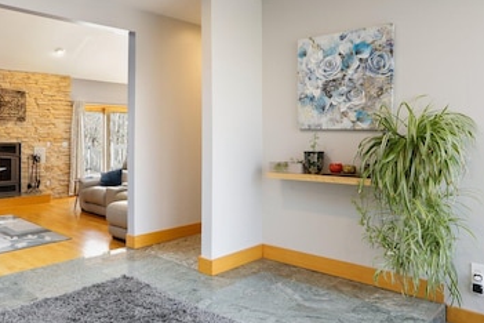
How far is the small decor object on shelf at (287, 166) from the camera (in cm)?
350.7
